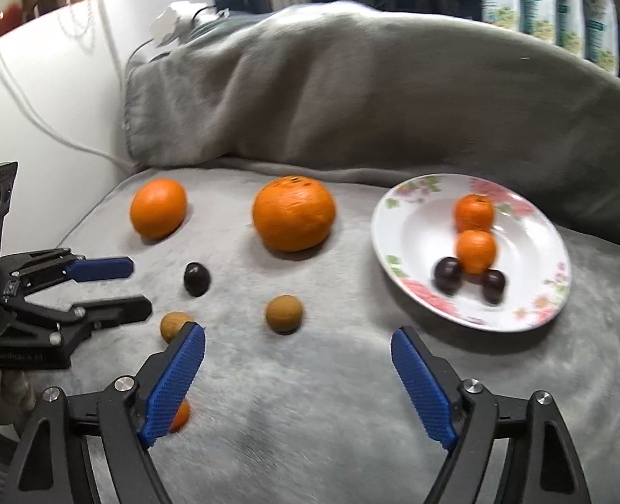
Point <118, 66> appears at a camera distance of 33.5 cm.
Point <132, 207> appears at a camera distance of 26.7 cm.
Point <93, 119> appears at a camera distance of 34.0 cm.
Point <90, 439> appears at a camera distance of 12.4 cm.
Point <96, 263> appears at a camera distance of 17.3 cm.
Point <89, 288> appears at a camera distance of 24.0 cm.
